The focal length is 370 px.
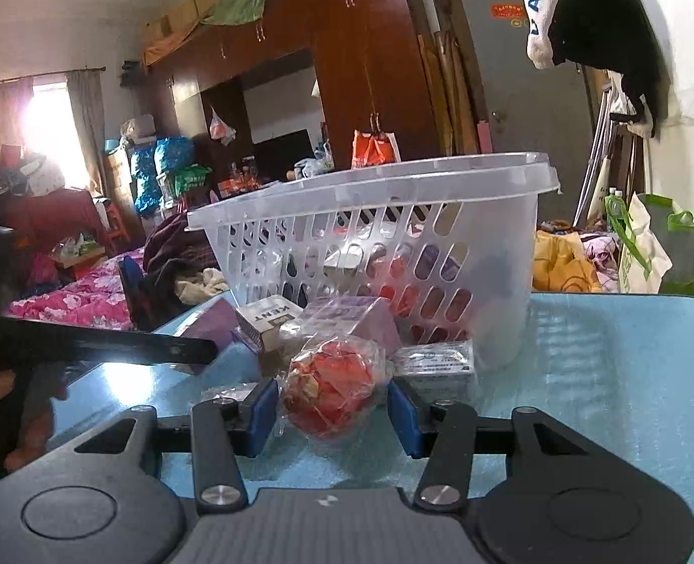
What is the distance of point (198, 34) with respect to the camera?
264.0 centimetres

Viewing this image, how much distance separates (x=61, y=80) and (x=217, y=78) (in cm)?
177.8

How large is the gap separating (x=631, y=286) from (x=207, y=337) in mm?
845

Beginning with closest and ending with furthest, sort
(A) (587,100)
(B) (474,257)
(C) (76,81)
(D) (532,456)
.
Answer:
1. (D) (532,456)
2. (B) (474,257)
3. (A) (587,100)
4. (C) (76,81)

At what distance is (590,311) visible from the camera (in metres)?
0.27

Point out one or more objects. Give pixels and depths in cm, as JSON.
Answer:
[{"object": "red wrapped ball", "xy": [332, 388], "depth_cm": 12.4}]

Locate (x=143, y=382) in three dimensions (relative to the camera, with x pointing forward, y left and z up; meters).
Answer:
(0.298, 0.187, -0.091)

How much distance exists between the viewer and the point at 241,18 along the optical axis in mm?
2378

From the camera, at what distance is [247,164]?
3.24m

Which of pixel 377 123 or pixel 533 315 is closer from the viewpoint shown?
pixel 533 315

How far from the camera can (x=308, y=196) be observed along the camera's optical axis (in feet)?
0.73

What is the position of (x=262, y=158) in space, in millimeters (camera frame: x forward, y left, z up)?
(3169, 749, 1116)

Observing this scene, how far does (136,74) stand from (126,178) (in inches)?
48.45

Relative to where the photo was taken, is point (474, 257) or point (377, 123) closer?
point (474, 257)

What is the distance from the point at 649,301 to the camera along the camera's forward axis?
25.3 cm

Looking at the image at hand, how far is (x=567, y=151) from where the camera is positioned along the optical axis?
2149mm

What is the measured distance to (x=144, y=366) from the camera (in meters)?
0.33

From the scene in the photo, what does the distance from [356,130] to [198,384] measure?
2.45m
